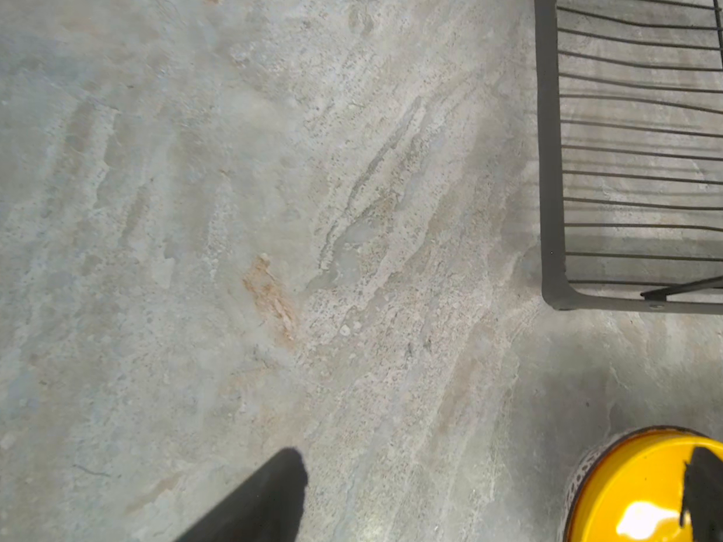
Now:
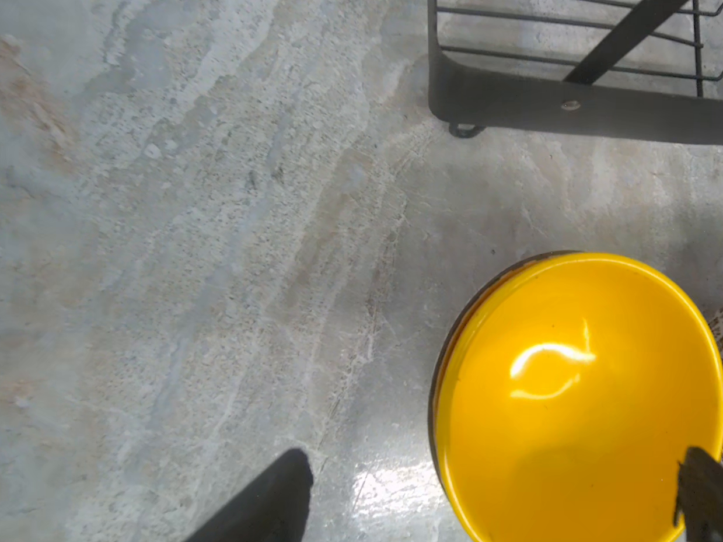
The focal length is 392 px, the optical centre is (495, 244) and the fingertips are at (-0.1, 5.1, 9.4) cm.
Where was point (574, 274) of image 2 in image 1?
[670, 454]
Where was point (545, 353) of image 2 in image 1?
[642, 512]
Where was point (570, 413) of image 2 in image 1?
out of view
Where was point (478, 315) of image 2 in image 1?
[593, 484]
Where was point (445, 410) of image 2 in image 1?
out of view
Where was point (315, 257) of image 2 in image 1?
[452, 410]
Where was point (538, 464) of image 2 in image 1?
out of view
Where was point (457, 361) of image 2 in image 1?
[580, 525]
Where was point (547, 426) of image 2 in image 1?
out of view
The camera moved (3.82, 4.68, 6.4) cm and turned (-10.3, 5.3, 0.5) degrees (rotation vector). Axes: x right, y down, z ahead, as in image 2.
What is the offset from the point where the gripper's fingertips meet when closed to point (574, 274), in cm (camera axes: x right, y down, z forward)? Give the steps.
In image 1: (670, 454)
Lens distortion: small, but non-square pixels can throw off triangulation
Depth ≈ 15.5 cm
Right of the camera = (x - centre x) * depth / focal length = (574 - 495) * 15.5 / 392 = 3.1 cm
Down from the camera = (y - centre y) * depth / focal length = (274 - 244) * 15.5 / 392 = 1.2 cm
Offset = (right, down, depth) - fingertips = (3.1, 1.2, 15.5) - (-0.1, 5.1, 9.4) = (3.2, -3.9, 6.1) cm
Would the fingertips close on that exact spot? no
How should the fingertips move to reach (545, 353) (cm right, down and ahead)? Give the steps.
In image 1: (642, 512)
Lens distortion: small, but non-square pixels can throw off triangulation
Depth ≈ 17.9 cm
Right of the camera ≈ 2.3 cm
Down from the camera ≈ 4.6 cm
Offset = (right, down, depth) - fingertips = (2.3, 4.6, 17.9) - (-0.1, 5.1, 9.4) = (2.4, -0.5, 8.5) cm
Would the fingertips close on that exact spot? no
